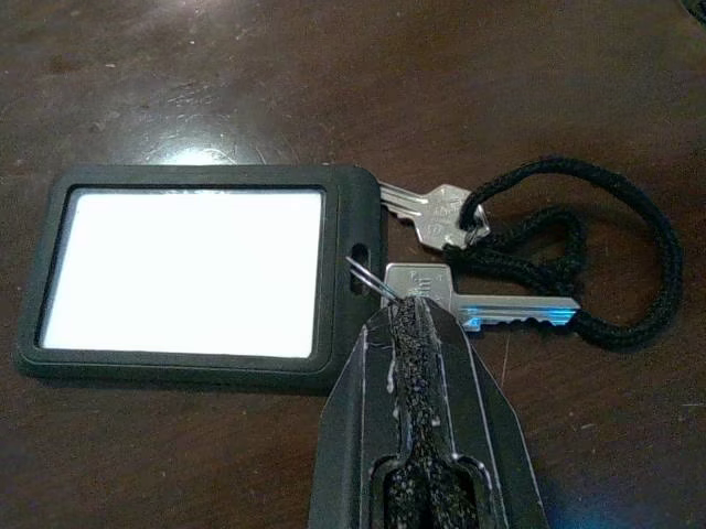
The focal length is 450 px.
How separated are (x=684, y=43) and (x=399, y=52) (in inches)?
3.60

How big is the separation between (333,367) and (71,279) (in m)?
0.082

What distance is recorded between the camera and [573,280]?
0.122m

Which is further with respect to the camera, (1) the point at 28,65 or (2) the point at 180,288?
(1) the point at 28,65

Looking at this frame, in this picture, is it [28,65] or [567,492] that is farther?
[28,65]

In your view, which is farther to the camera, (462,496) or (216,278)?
(216,278)

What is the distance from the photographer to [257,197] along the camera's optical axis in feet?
0.433

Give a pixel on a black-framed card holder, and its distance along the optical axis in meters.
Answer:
(193, 270), 0.126 meters

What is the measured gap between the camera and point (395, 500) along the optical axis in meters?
0.060

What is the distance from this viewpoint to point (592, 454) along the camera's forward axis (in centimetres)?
11.3

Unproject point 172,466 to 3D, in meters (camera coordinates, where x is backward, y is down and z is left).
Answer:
(-0.119, 0.055, 0.050)

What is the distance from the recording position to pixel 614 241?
0.418 ft

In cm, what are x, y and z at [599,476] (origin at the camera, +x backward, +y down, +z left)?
(-11.2, 5.5, -6.2)

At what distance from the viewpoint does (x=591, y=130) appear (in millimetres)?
134

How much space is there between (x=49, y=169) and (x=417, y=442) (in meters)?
0.143

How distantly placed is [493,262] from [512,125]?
0.150 ft

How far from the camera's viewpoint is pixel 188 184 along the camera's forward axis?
135 millimetres

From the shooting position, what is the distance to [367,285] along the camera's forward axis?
0.125m
